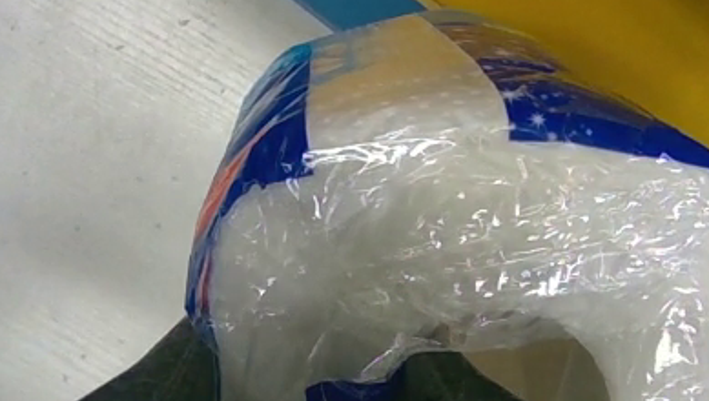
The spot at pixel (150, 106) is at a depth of 15.4 in.
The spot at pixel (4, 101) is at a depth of 15.0 in.
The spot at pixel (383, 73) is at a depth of 5.1 in.
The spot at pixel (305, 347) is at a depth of 4.5 in.
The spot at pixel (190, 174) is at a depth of 15.6 in.
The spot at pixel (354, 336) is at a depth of 4.4 in.
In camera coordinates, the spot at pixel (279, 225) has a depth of 4.3 in.
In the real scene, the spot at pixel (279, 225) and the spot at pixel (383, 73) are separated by 1.4 in, point to point.
